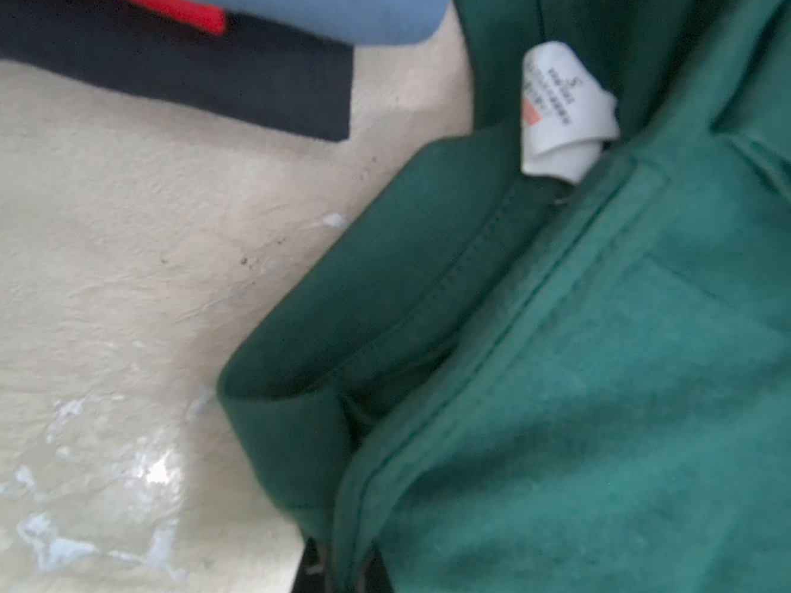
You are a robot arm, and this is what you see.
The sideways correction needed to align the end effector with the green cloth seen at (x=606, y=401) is 6.2 cm to the right.
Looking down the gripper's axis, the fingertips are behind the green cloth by 1.1 cm.
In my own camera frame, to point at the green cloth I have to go up.
